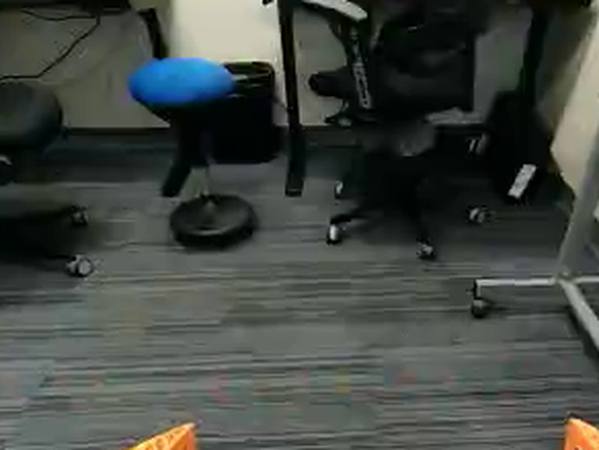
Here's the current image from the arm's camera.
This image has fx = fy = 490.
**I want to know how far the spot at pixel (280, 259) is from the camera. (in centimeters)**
Looks like 181.6 centimeters.

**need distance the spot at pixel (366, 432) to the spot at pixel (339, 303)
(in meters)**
Straight line: 0.518 meters.

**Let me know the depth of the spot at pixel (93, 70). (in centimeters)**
268.8 centimeters.

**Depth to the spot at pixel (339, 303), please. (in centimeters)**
Somewhere near 156.8 centimeters.

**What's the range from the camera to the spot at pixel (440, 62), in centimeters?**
It's about 161.4 centimeters away.

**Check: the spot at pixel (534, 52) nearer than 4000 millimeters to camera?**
Yes.

